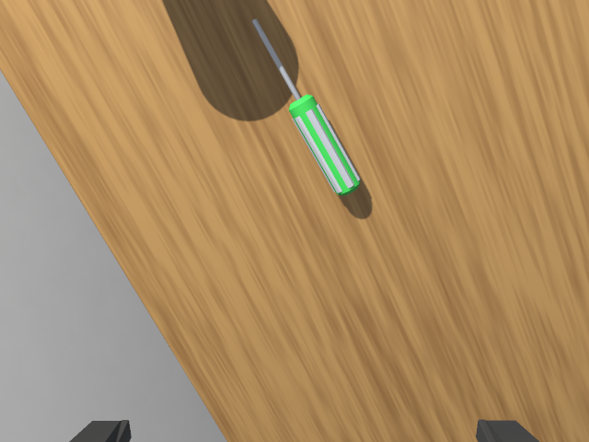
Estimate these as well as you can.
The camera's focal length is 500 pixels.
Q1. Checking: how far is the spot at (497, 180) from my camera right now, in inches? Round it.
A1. about 15 in

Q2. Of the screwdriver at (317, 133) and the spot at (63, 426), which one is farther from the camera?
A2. the spot at (63, 426)

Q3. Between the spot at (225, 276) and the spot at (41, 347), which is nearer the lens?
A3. the spot at (225, 276)

